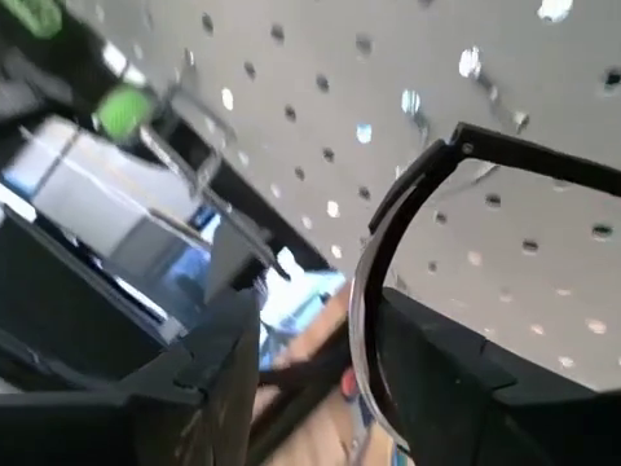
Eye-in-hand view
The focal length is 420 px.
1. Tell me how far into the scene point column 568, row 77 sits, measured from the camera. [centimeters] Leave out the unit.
10.6
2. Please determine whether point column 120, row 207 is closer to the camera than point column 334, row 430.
No
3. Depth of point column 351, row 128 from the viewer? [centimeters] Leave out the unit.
17.0
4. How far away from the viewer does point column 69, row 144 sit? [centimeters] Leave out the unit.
250.3
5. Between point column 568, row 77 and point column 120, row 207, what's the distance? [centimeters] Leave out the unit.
276.9
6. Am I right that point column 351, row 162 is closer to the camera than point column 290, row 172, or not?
Yes
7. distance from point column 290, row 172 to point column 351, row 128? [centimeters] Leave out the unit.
6.4
